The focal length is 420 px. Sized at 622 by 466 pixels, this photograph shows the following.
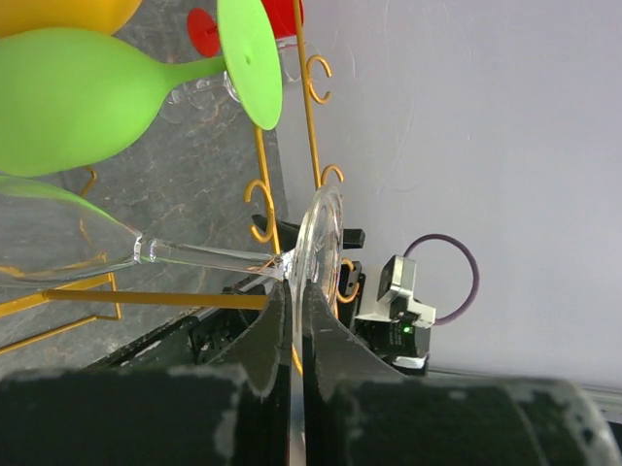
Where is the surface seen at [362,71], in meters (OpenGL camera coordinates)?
(0.100, 0.313, -0.815)

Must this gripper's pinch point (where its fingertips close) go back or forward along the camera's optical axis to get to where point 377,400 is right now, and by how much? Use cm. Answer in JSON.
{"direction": "back", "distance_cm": 11.7}

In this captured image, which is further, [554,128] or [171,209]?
[554,128]

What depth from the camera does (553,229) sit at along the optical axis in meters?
0.753

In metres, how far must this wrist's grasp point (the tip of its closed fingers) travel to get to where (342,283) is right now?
0.311

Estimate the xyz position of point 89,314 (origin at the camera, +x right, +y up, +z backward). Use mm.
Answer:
(-264, -97, -495)

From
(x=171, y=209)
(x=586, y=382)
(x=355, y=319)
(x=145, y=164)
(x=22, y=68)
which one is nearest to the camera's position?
(x=22, y=68)

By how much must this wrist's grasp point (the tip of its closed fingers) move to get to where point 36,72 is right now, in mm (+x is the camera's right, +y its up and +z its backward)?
(-142, 105, -72)

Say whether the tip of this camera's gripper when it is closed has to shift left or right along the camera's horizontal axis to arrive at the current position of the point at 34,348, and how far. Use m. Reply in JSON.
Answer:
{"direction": "left", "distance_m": 0.290}

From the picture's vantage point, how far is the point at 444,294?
0.867 metres

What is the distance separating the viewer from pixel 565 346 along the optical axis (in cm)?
79.7

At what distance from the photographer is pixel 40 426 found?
0.030 meters

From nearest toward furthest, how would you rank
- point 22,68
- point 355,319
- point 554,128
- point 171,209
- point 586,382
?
point 22,68
point 355,319
point 171,209
point 554,128
point 586,382

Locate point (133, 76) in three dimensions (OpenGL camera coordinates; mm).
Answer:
(-98, 86, -229)

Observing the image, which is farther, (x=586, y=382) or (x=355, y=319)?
(x=586, y=382)

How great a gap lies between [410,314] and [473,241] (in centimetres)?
46.4

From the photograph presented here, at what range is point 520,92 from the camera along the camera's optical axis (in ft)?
2.349

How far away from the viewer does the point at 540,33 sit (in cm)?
68.1

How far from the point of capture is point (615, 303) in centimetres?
74.4

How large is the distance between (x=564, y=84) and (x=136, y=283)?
728 mm

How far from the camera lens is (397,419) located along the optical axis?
0.031 m

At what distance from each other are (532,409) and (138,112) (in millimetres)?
246

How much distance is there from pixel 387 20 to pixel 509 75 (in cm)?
23.9

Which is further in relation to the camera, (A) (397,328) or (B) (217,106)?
(B) (217,106)

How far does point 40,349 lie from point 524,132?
2.558ft

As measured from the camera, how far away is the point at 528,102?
2.348 ft

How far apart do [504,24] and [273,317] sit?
77.3cm
